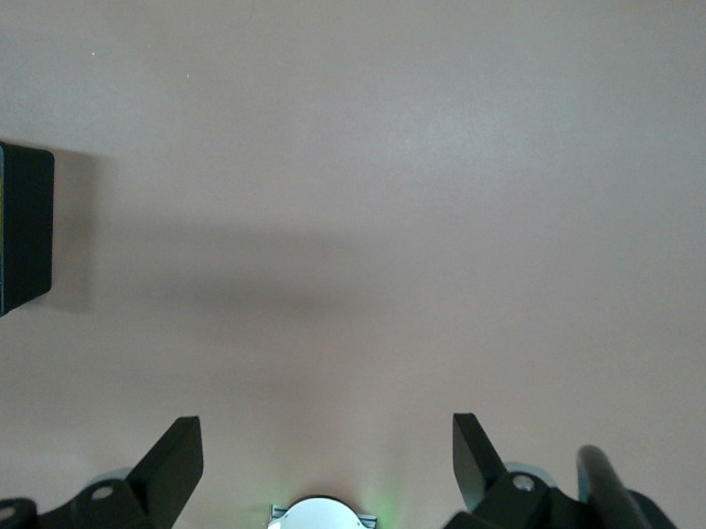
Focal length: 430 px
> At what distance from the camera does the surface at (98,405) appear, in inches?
I'd say 28.4 inches.
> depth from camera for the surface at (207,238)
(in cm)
Roughly 64.9 centimeters from the viewpoint.
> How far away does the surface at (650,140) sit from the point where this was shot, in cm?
Somewhere near 58.7 centimeters.
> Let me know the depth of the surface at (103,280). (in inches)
Maybe 26.5 inches.
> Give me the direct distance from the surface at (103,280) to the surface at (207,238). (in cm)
That's roughly 18.9 centimeters.
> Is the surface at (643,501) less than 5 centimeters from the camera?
No
